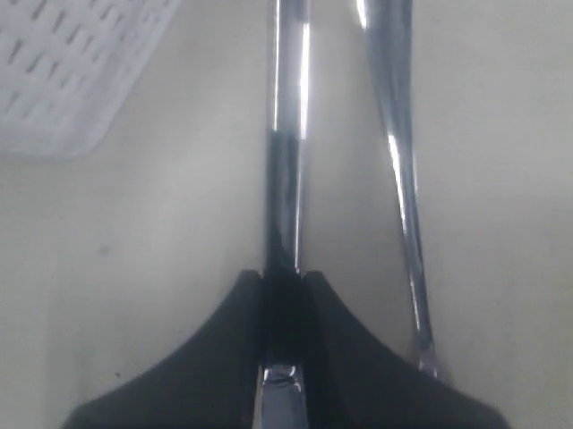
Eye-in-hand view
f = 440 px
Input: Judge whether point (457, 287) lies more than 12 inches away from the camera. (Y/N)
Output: N.
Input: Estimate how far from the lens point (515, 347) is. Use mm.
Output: About 147 millimetres.
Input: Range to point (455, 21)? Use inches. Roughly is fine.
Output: 6 inches or so.
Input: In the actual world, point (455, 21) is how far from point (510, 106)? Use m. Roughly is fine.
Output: Close to 0.04 metres.
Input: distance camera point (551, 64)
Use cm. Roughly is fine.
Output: Roughly 15 centimetres from the viewpoint.
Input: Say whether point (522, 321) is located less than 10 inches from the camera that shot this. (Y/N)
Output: Y.
